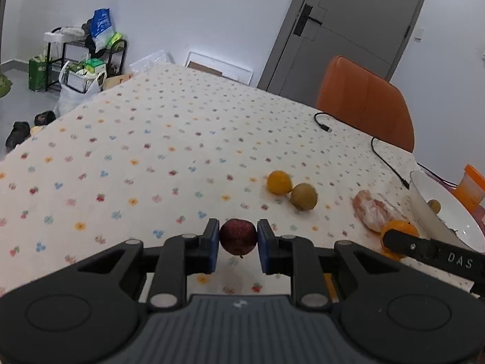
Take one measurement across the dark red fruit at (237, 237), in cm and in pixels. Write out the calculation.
True span ≈ 2.0 cm
Edge pixels: (233, 255), (243, 219)
Span in the image = sqrt((243 - 233)^2 + (255 - 219)^2) = 37 px
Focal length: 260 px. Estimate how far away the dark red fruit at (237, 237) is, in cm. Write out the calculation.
Depth = focal length * true span / span in the image = 260 * 2.0 / 37 = 14.1 cm
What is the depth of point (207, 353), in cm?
4.2
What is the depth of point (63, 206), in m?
0.154
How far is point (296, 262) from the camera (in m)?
0.082
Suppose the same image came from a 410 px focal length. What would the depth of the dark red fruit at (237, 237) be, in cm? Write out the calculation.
Depth = focal length * true span / span in the image = 410 * 2.0 / 37 = 22.2 cm
